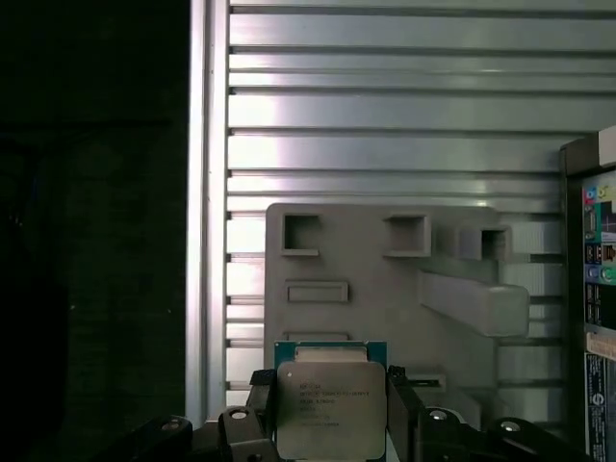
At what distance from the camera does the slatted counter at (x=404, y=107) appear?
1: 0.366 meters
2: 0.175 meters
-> 1
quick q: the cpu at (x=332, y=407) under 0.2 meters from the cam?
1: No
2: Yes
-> 2
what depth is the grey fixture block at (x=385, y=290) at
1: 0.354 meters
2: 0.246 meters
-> 1
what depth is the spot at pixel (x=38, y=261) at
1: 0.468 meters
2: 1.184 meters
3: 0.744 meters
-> 2
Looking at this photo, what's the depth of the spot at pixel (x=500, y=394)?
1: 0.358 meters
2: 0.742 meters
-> 1
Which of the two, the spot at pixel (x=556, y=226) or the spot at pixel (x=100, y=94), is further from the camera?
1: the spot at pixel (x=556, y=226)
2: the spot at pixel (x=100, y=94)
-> 2
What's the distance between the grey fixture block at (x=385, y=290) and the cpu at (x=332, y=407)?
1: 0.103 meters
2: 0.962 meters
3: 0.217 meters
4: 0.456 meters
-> 3
